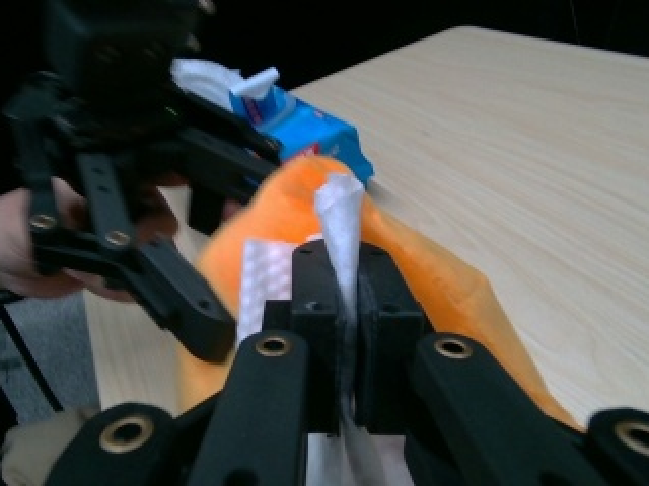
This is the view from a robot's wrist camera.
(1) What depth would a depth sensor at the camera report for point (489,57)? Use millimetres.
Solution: 564 millimeters, roughly.
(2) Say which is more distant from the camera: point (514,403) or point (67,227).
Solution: I think point (67,227).
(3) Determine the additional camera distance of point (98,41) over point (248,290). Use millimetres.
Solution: Point (98,41) sits 44 millimeters further back.
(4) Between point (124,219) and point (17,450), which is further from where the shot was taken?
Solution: The farther one is point (17,450).
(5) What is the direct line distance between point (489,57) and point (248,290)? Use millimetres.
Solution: It comes to 562 millimeters.
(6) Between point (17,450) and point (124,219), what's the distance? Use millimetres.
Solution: About 311 millimeters, straight-line.
